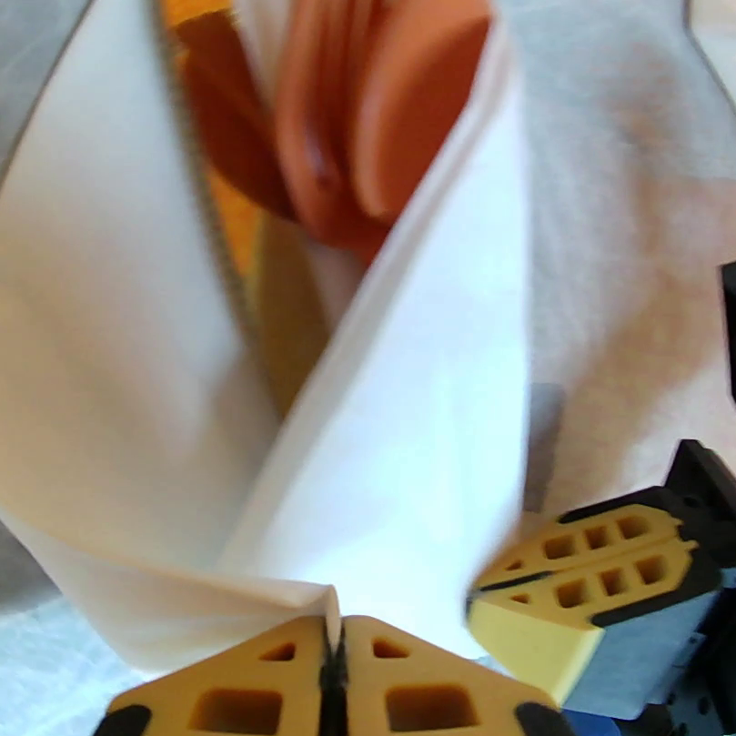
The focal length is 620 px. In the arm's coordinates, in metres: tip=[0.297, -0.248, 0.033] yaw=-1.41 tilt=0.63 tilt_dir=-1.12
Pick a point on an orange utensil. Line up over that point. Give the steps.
Orange utensil: pixel (428, 43)
Where the gripper would land: (228, 551)
Gap right in the image ≈ 0.031 m
Gap up in the image ≈ 0.087 m
Image right, in the arm's axes = (cos(yaw), sin(yaw)) = (cos(-1.41), sin(-1.41)) = (0.160, -0.987)
Image up, in the arm's axes = (-sin(yaw), cos(yaw)) = (0.987, 0.160)
Move = gap right × image right + gap up × image up = 0.031 × (0.160, -0.987) + 0.087 × (0.987, 0.160) = (0.091, -0.017) m
Target = tip + move = (0.297, -0.248) + (0.091, -0.017) = (0.388, -0.265) m
Length of the move = √(0.091² + (-0.017)²) = 0.093 m
Already lined up (within 0.02 m)? 0.093 ≥ 0.02, so no
